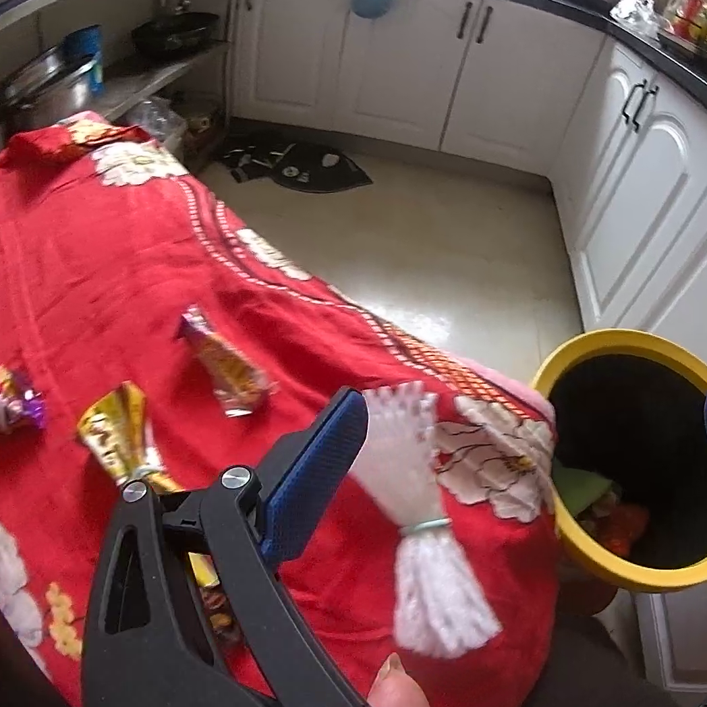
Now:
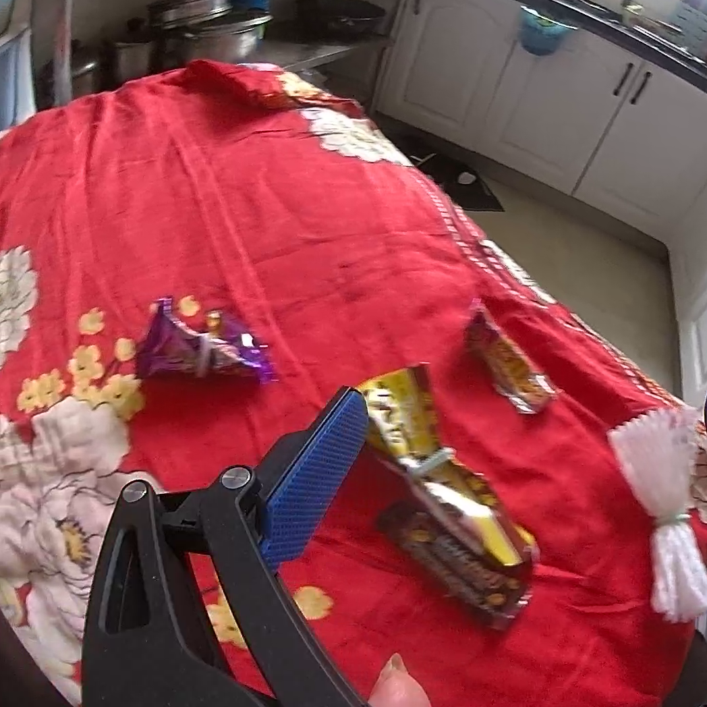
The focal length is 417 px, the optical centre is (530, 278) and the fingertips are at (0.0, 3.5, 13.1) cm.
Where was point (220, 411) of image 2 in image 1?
[21, 460]
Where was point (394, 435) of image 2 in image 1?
[110, 457]
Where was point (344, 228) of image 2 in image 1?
[98, 262]
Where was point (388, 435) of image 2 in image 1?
[104, 458]
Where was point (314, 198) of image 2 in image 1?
[82, 240]
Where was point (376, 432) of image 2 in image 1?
[97, 457]
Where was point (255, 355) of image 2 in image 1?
[34, 405]
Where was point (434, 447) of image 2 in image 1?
[143, 465]
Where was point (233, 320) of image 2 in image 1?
[23, 377]
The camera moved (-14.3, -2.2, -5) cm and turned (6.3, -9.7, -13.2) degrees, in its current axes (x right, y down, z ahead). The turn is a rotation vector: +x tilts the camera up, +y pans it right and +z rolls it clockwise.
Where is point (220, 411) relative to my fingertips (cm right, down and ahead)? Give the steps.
Same point in image 1: (21, 460)
Lens distortion: too large to triangulate
Depth by eye: about 16.8 cm
Right of the camera: about -16.6 cm
Down from the camera: about 7.1 cm
From the fingertips = (right, down, depth) - fingertips = (-16.6, 7.1, 16.8) - (0.0, 3.5, 13.1) = (-16.6, 3.6, 3.7) cm
Between the fingers? no
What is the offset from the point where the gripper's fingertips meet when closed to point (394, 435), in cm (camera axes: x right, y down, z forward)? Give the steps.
Same point in image 1: (110, 457)
Lens distortion: too large to triangulate
Depth by eye: about 18.9 cm
Right of the camera: about -6.8 cm
Down from the camera: about 7.8 cm
From the fingertips = (right, down, depth) - fingertips = (-6.8, 7.8, 18.9) - (0.0, 3.5, 13.1) = (-6.8, 4.3, 5.8) cm
Between the fingers? no
